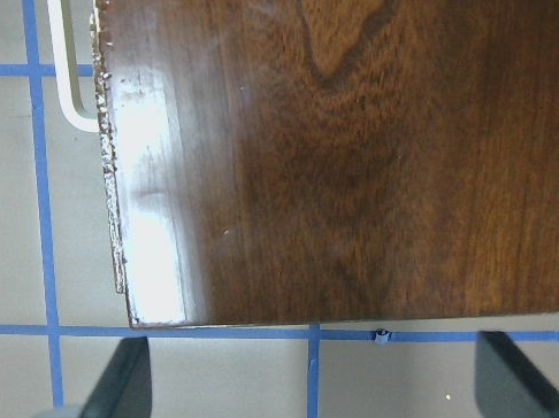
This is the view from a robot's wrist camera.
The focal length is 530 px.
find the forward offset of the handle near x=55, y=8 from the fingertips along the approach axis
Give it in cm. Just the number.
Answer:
14
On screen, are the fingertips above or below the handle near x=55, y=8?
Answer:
below
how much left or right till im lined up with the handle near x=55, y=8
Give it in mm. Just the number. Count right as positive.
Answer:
-127
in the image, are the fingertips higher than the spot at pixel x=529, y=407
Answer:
yes
